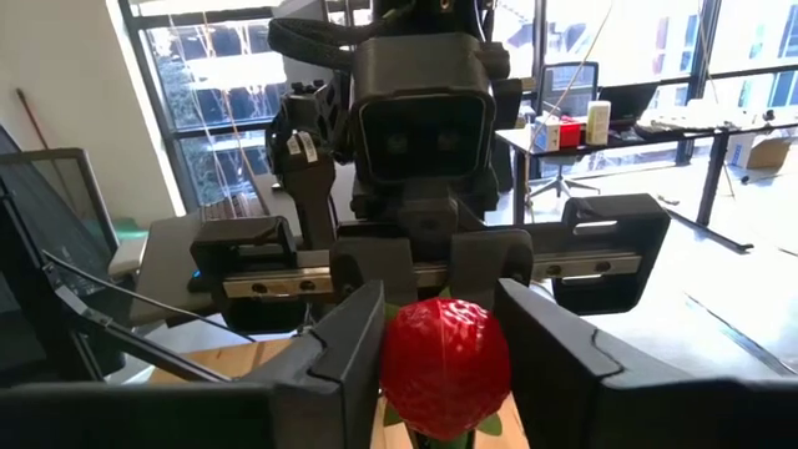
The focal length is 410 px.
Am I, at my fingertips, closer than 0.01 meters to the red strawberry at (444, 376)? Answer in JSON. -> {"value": false}
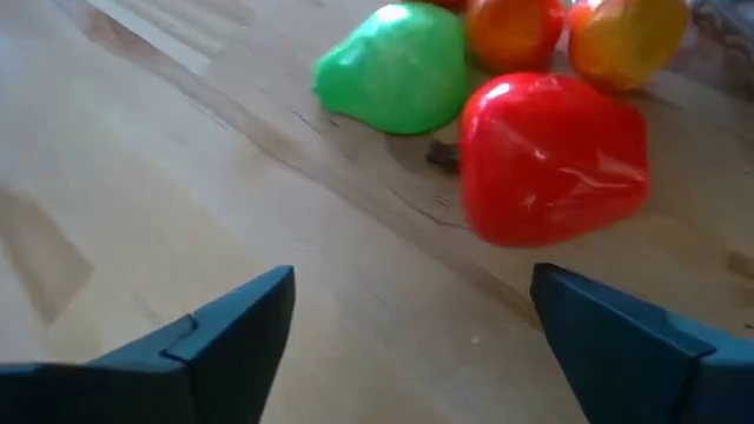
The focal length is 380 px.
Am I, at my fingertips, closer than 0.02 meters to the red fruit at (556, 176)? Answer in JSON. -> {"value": false}
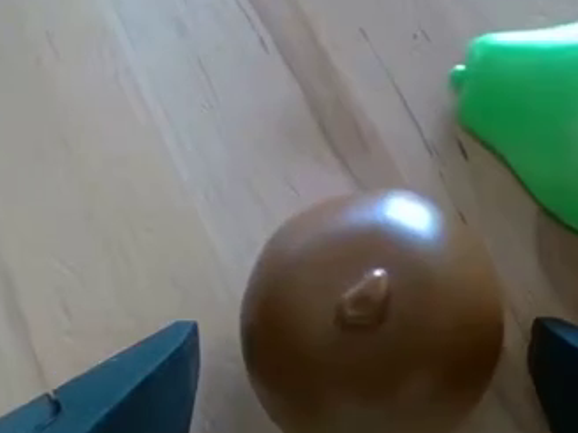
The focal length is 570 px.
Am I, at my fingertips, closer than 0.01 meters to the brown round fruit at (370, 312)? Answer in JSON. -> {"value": false}
